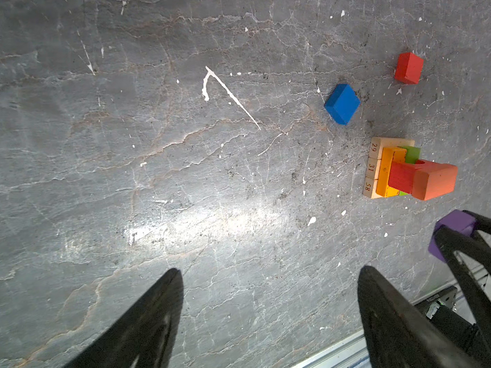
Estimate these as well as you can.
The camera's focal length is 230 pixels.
(1) Measuring sideways from the red cube near x=410, y=63, which edge of the frame, right or left, could a ruler reach in the shortest distance?
Solution: right
(2) Which direction, left or right, do you sweep the red cube near x=410, y=63 to get it closer to the gripper, as the camera sees it?
Solution: left
